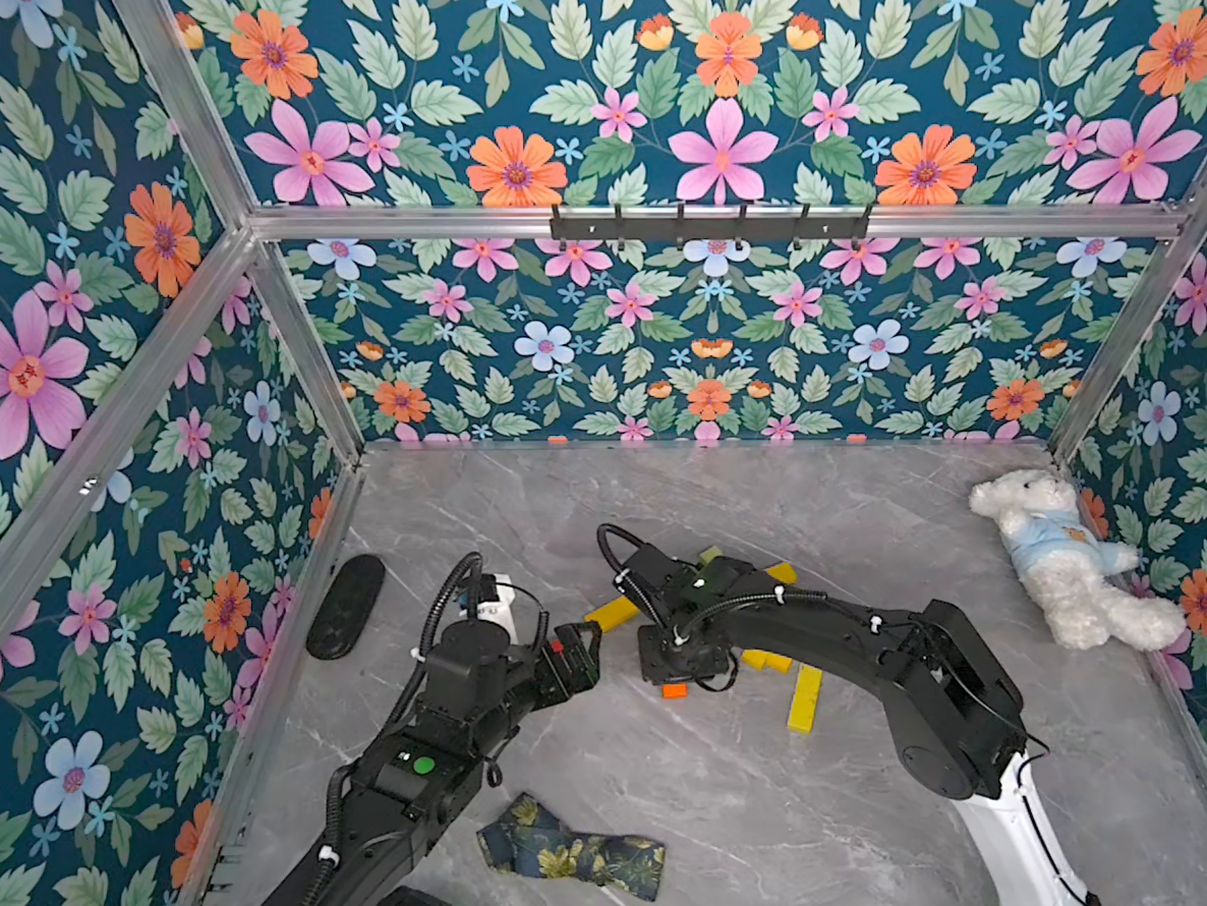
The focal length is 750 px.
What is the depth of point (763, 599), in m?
0.65
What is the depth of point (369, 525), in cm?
112.8
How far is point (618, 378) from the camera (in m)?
1.17
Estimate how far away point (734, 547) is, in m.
1.10
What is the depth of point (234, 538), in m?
0.97
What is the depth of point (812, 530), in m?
1.12
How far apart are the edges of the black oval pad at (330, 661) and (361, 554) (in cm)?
16.7
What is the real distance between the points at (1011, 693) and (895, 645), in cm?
10.3
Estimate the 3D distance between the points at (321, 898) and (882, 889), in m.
0.58
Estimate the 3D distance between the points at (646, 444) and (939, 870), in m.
0.75
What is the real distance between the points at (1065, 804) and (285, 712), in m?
0.96
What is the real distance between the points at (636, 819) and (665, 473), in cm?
54.3
